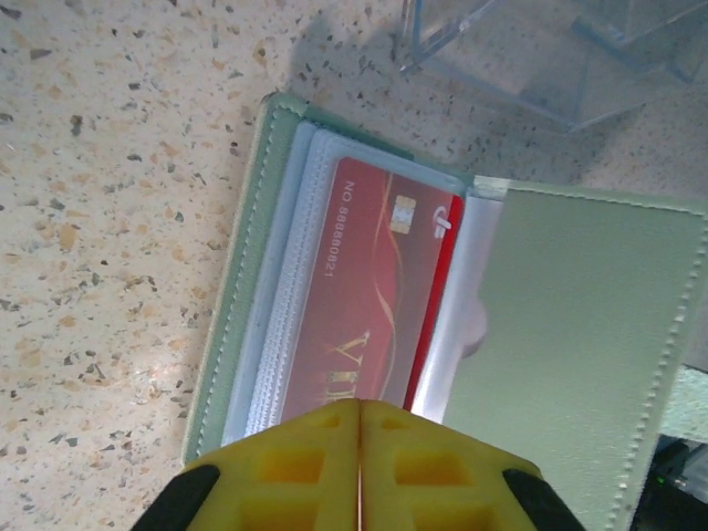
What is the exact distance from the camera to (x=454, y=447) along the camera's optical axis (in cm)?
7.0

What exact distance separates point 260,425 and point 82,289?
2.36 inches

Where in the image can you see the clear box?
[553,55]

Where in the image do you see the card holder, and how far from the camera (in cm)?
[239, 310], 11.5 cm

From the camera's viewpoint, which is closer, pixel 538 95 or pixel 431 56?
pixel 431 56

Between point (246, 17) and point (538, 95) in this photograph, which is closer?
point (246, 17)

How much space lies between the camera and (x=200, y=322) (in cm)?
11.8

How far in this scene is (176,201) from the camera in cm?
10.8

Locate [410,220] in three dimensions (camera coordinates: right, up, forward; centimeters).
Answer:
(1.8, 1.4, 13.5)

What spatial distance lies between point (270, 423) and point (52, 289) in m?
0.066

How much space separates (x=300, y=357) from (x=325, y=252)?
0.031 meters

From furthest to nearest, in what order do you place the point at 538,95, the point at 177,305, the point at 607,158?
the point at 607,158, the point at 538,95, the point at 177,305

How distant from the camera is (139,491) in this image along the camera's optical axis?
0.118 metres

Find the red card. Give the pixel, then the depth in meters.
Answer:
[371,299], 0.133 meters

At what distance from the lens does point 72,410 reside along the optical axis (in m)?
0.104

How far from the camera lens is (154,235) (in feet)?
0.348

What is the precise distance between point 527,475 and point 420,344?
8.9cm

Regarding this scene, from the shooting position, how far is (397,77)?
0.451 feet

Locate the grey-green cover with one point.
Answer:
[565, 343]

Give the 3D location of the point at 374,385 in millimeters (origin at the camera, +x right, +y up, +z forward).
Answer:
(7, -40, 142)

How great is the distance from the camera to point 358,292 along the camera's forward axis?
5.08 inches
